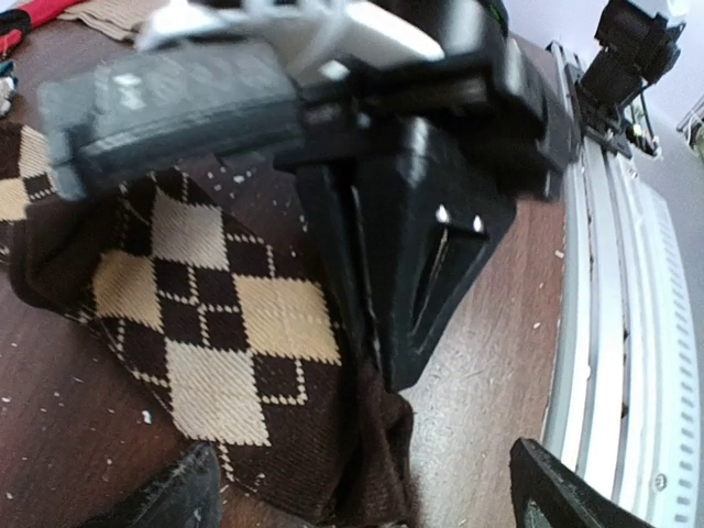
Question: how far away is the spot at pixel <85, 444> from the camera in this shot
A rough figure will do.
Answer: About 10 cm.

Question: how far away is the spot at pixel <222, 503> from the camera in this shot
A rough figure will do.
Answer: About 11 cm.

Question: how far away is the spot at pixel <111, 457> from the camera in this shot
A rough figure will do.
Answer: About 10 cm.

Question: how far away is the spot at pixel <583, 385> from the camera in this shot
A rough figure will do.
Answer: About 16 cm.

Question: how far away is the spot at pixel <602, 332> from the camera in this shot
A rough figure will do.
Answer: About 18 cm.

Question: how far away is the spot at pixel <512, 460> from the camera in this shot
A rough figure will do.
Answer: About 9 cm.

